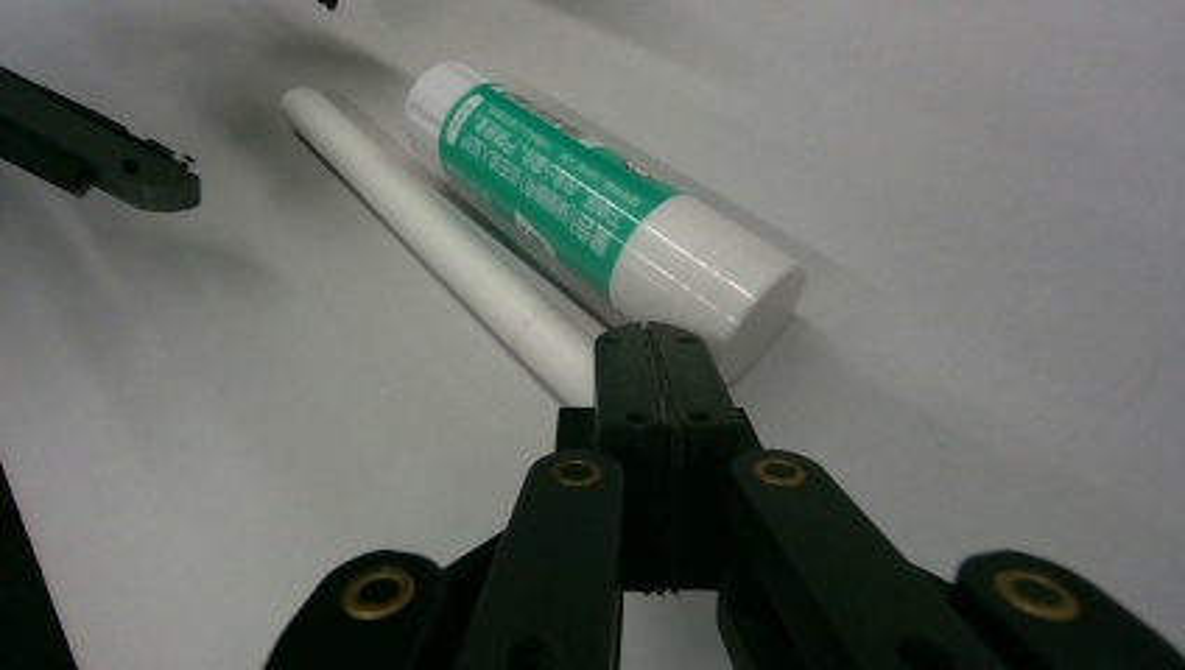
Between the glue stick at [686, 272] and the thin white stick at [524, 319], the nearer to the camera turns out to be the glue stick.
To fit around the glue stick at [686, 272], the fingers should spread 0.023 metres.
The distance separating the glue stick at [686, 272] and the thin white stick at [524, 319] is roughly 0.037 metres.
